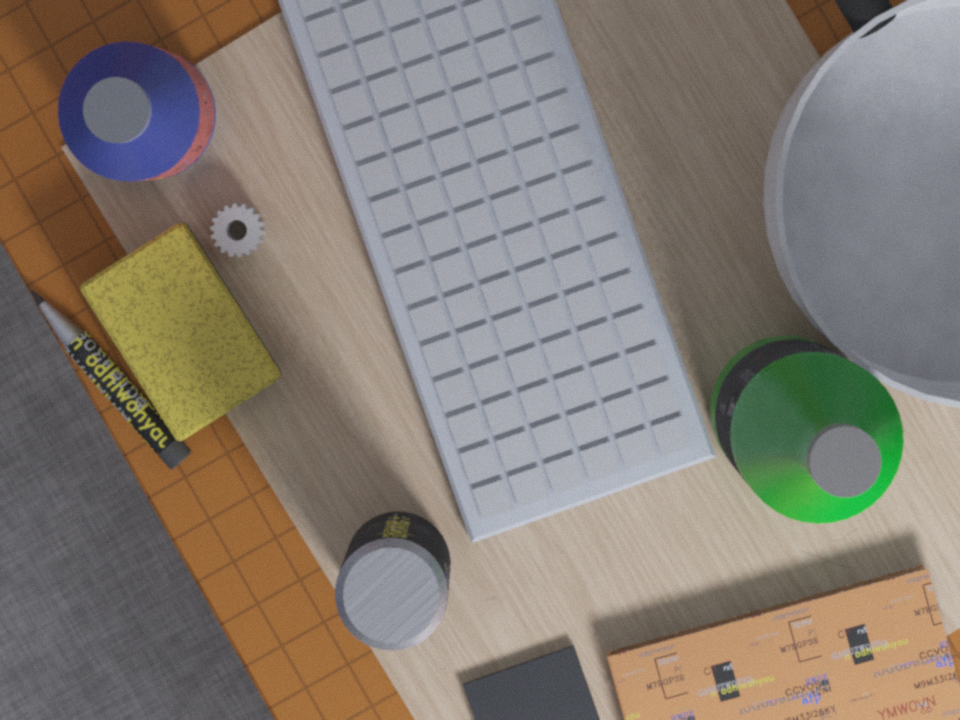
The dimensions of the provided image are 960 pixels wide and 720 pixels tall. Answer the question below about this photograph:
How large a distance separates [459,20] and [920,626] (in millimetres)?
380

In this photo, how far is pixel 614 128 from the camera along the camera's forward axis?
1779 millimetres

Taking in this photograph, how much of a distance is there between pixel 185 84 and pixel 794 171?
32.0 cm

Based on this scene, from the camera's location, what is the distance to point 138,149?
164.1 centimetres

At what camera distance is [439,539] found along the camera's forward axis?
5.754 ft

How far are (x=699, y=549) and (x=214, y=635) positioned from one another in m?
0.870

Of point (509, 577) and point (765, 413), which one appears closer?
point (765, 413)

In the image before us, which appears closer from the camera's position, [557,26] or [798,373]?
[798,373]

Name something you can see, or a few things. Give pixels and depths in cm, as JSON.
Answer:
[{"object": "gear", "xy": [228, 239], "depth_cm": 176.5}]

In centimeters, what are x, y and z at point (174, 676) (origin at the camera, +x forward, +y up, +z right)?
(260.1, -23.2, -22.4)

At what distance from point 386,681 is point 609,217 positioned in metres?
0.261

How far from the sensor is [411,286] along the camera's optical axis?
176.7 cm

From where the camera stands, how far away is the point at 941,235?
177.8 centimetres

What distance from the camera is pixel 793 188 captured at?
1777 millimetres

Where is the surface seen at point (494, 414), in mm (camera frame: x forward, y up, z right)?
(1771, -27, 7)

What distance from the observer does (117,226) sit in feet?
5.848

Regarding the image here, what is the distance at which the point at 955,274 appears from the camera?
177.9cm
